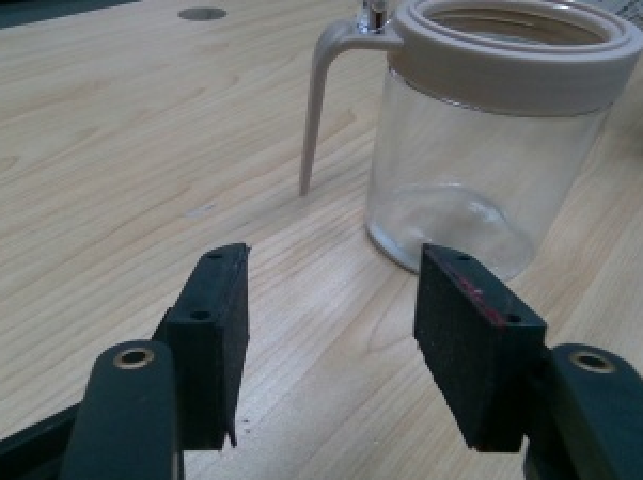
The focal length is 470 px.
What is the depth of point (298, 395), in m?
0.15
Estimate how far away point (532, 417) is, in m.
0.07
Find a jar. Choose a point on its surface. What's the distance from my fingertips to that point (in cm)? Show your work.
Where the fingertips would meet: at (328, 287), depth ≈ 11.4 cm
Jar: at (485, 150), depth ≈ 15.5 cm
Ahead = object depth − fingertip depth = 15.5 − 11.4 = 4.1 cm
Right of the fingertips ≈ 5.7 cm
Down from the fingertips ≈ -4.3 cm
Total distance = √(ahead² + right² + down²) = √(4.1² + 5.7² + (-4.3)²) = 8.2 cm
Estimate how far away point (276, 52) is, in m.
0.39
